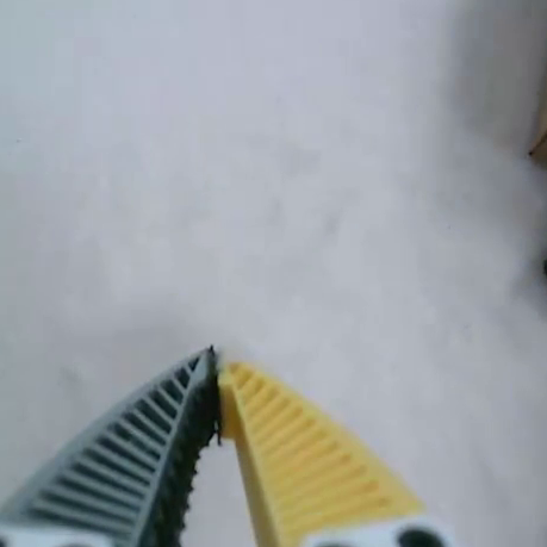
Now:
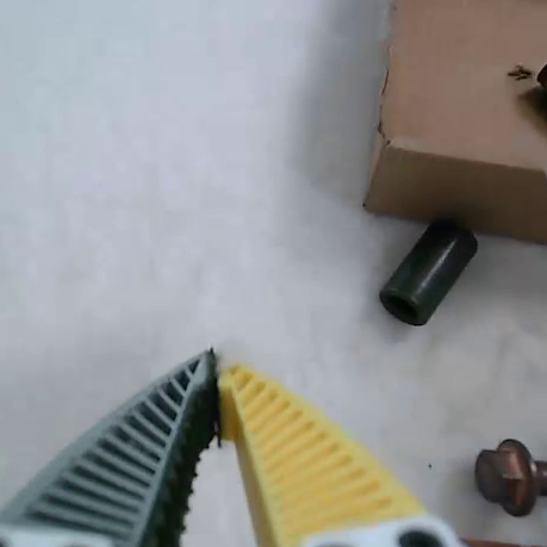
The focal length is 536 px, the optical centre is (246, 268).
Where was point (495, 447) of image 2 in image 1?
out of view
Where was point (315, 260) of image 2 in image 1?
[467, 218]
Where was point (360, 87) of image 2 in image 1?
[531, 10]
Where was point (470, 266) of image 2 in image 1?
out of view
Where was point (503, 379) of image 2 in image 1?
out of view
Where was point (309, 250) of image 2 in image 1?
[460, 206]
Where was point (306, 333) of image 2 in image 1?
[453, 301]
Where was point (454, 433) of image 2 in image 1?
out of view
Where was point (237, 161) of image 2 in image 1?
[379, 97]
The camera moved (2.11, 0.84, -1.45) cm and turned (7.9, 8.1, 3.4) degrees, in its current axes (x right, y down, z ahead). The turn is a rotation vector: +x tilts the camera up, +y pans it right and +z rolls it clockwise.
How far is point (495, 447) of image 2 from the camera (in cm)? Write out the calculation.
In image 1: out of view, so can't triangulate
Depth by eye ≈ 17.2 cm
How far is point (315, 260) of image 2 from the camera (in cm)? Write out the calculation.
In image 1: (467, 218)
Lens distortion: small
Corrected for the turn = (467, 218) rotated by (-7.9, -8.1, -3.4) degrees = (381, 283)
Disparity in x = 381 − 315 = 66 px
Pixels from centre = 381 − 246 = 135 px
Depth = (focal length × move right − pixels from centre × move ahead) / disparity = (536 × 2.11 − 135 × (-1.45)) / 66 = (1130.96 − (-195.75)) / 66 = 1326.71 / 66 = 20.1 cm
